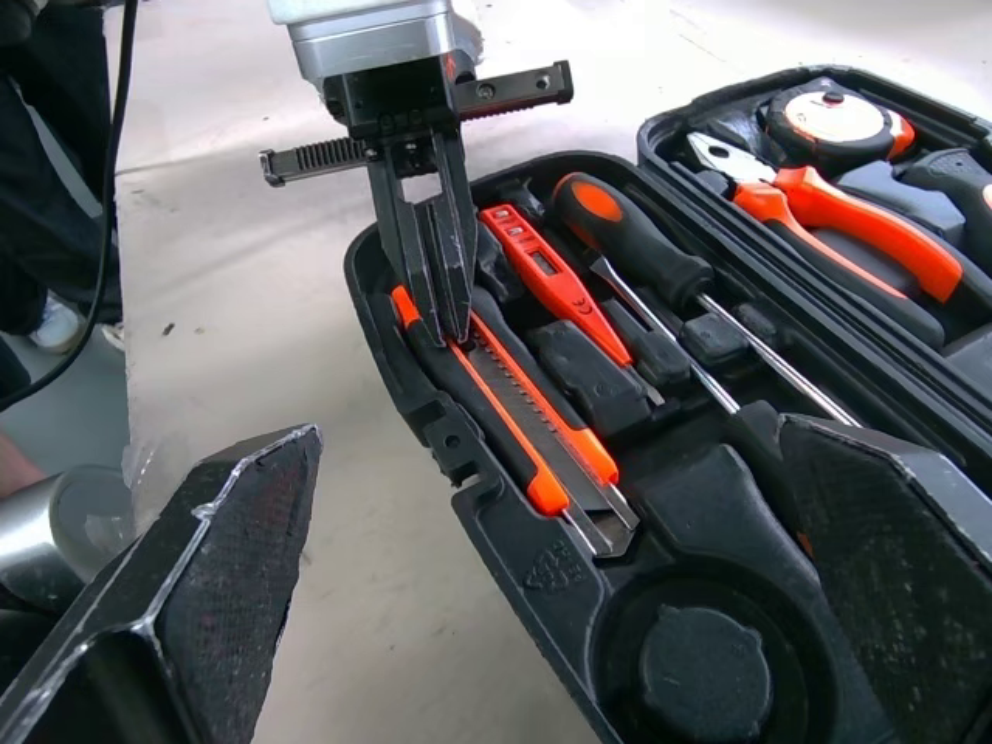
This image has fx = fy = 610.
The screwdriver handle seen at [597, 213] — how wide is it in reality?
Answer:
2.1 cm
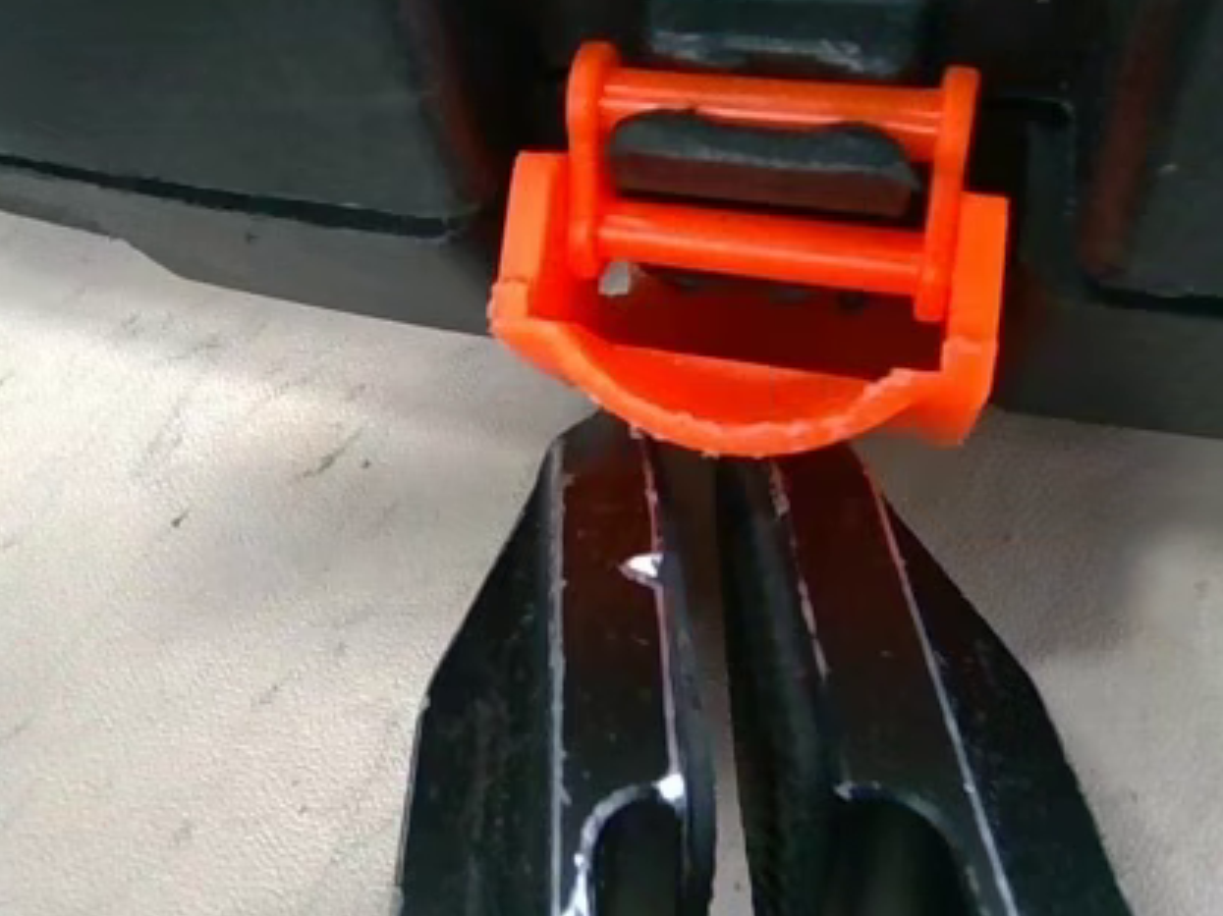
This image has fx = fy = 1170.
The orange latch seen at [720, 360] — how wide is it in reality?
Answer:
2.7 cm
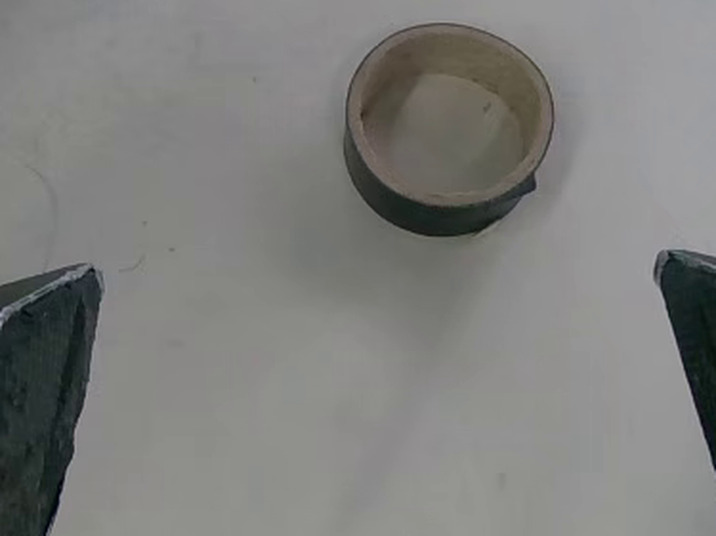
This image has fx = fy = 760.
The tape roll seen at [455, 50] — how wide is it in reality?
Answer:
4.6 cm
